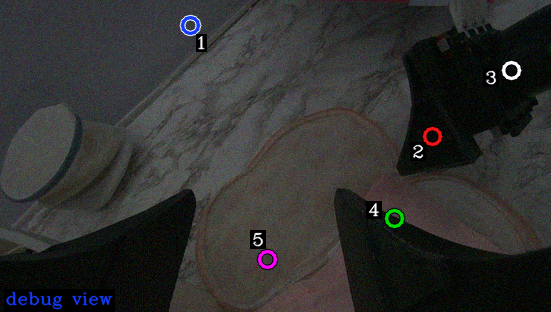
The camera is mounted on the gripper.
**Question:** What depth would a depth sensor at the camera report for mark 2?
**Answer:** Roughly 237 millimetres.

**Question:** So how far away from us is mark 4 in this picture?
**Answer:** I'd say 99 millimetres.

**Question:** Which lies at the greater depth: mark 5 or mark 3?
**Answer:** I'd go with mark 5.

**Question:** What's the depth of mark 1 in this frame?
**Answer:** Mark 1 sits about 608 millimetres away.

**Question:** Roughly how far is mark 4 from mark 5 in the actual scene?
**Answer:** Around 295 millimetres, point to point.

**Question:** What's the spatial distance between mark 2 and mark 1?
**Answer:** They're about 561 millimetres apart.

